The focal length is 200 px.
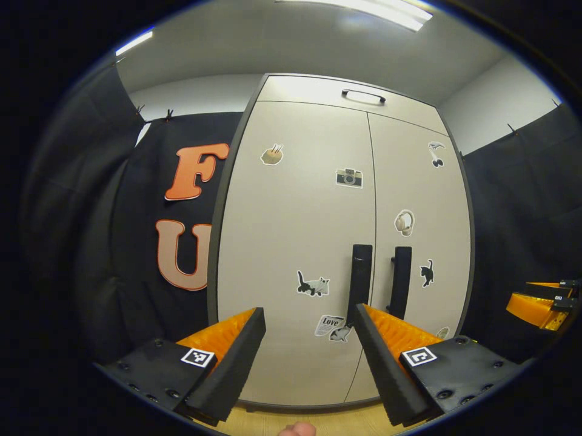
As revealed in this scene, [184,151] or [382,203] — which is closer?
[382,203]

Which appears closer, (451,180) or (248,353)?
(248,353)

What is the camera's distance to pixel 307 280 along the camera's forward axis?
0.272 meters

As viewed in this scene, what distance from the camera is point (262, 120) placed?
1.142 feet

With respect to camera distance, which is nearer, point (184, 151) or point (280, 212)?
point (280, 212)

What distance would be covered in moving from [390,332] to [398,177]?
0.312 m

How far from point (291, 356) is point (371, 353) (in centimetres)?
23.4

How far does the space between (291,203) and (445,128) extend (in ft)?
1.627

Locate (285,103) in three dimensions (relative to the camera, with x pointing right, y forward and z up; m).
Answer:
(-0.019, 0.363, 0.291)

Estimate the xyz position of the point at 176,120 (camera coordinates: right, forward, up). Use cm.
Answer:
(-68.2, 85.3, 64.0)

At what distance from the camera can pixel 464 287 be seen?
258mm

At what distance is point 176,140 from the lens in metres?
0.818

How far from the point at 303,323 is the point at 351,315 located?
7.4 centimetres

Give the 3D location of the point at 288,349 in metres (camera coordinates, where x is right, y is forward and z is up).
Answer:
(-0.009, 0.243, -0.236)

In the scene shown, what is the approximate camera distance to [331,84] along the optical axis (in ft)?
1.283

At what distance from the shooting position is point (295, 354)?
0.789 feet

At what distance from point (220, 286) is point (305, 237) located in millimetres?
158

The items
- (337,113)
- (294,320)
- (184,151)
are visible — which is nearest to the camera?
(294,320)

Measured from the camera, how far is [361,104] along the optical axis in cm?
36.7

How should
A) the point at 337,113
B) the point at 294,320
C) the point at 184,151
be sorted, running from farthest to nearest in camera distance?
the point at 184,151 > the point at 337,113 > the point at 294,320

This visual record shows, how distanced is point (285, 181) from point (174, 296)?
30.87 inches

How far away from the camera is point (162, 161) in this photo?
777mm

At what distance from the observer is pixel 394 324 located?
0.316 feet
